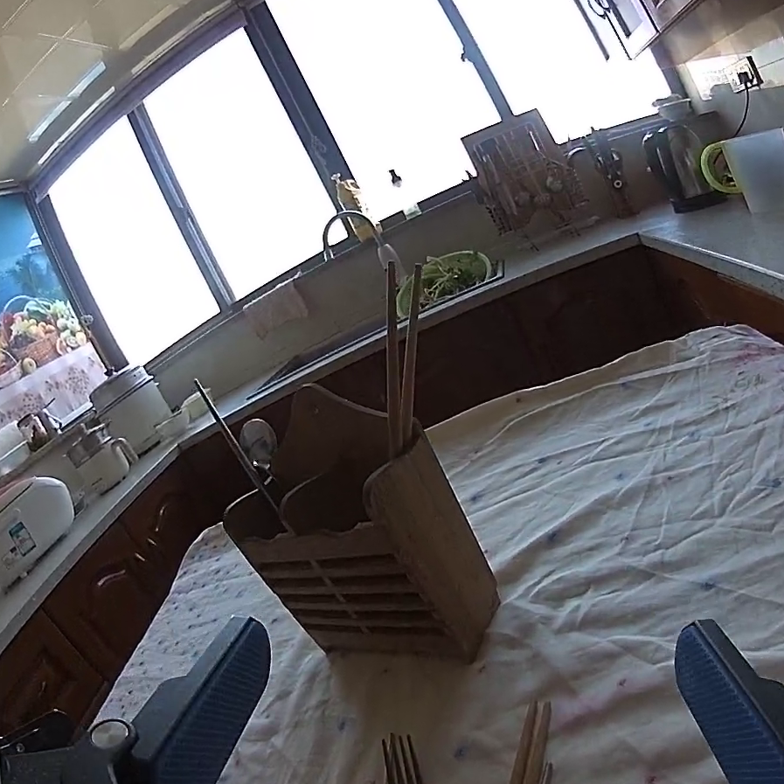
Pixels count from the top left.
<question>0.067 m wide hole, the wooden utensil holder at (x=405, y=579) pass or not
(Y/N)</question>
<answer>N.</answer>
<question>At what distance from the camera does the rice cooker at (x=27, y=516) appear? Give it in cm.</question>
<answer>Maybe 103.9 cm.</answer>
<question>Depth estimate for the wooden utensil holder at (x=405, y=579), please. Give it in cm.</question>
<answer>Depth: 30.4 cm.</answer>
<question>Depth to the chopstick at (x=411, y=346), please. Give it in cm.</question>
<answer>About 29.4 cm from the camera.</answer>
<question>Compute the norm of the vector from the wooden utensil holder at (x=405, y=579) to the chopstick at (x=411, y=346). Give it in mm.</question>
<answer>Around 132 mm, point to point.</answer>
